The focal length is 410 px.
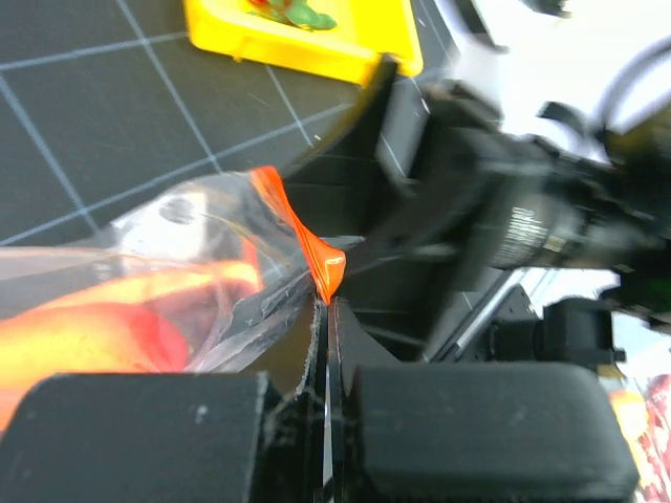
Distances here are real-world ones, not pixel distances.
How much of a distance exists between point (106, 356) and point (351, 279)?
15.0 centimetres

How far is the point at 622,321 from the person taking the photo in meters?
0.383

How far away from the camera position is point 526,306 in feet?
1.846

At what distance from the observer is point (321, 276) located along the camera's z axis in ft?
0.435

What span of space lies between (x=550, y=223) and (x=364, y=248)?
0.283ft

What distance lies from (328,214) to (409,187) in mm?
52

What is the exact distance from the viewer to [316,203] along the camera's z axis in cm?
22.2

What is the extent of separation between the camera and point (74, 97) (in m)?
0.295

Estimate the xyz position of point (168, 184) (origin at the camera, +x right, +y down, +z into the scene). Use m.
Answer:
(-0.132, -0.054, 0.322)

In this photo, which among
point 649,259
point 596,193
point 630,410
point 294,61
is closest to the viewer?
point 596,193

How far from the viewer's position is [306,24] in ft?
1.342

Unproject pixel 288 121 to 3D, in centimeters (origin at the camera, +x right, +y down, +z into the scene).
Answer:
(-4.7, -13.0, 40.3)

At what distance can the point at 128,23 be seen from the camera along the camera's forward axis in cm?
32.8

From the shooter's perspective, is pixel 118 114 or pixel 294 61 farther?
pixel 294 61

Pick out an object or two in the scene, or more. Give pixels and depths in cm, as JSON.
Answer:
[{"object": "zipper", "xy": [312, 243], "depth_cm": 13.7}]

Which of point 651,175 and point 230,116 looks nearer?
point 651,175

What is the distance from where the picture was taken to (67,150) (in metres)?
0.286
